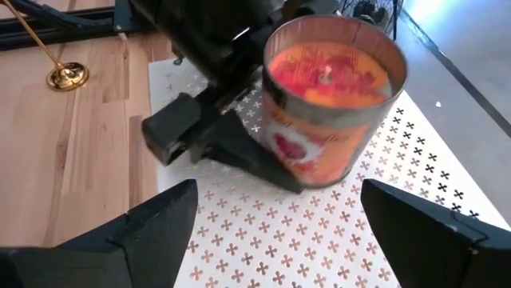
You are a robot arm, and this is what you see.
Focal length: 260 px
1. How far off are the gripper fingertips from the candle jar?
Around 3.9cm.
